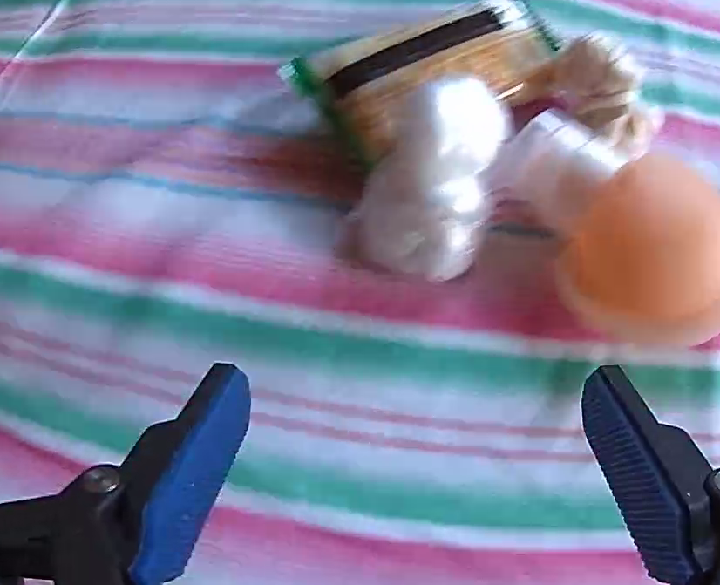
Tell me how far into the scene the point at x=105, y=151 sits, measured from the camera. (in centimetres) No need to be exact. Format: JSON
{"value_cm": 21}
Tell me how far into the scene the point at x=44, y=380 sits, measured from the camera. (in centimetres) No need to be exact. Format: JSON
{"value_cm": 18}
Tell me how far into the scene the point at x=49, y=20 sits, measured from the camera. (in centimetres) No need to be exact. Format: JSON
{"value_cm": 26}
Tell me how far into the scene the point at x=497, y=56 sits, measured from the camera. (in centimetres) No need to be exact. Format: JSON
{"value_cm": 19}
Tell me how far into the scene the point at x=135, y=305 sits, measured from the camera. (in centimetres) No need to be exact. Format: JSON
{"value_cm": 19}
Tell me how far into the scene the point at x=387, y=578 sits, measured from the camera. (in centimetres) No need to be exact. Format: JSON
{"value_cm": 15}
